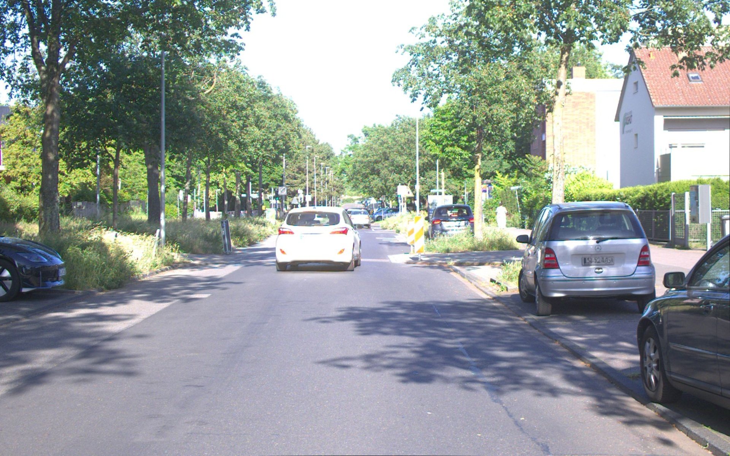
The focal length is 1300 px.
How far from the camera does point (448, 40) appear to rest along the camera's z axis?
137 feet

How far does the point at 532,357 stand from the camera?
13425 millimetres

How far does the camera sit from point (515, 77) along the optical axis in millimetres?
39863

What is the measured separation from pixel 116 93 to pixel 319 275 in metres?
16.9

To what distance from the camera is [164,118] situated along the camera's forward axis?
134 ft

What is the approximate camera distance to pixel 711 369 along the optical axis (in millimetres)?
8973

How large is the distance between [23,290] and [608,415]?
13.1 meters

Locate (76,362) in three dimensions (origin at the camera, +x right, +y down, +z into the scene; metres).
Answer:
(-2.83, 1.37, 12.87)

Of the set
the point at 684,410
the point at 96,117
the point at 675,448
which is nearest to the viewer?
the point at 675,448

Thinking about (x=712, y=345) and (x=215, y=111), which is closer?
(x=712, y=345)

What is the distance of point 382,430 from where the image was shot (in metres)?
8.97

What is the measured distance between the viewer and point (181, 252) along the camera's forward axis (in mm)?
34015

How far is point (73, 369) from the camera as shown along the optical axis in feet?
40.5

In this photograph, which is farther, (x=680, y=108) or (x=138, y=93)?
(x=680, y=108)

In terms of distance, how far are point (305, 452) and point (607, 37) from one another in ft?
67.0

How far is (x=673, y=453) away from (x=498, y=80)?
3073 cm

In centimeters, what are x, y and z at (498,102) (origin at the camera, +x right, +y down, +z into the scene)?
(409, -363, 3922)

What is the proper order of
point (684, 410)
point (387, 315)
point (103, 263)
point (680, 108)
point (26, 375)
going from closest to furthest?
point (684, 410) < point (26, 375) < point (387, 315) < point (103, 263) < point (680, 108)

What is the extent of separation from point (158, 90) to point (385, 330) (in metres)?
27.6

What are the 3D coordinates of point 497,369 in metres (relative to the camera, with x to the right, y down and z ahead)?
(1.31, 1.41, 12.62)

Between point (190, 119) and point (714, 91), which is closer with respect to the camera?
point (190, 119)

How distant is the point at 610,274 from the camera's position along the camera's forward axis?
17.8 meters

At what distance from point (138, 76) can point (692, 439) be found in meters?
32.8
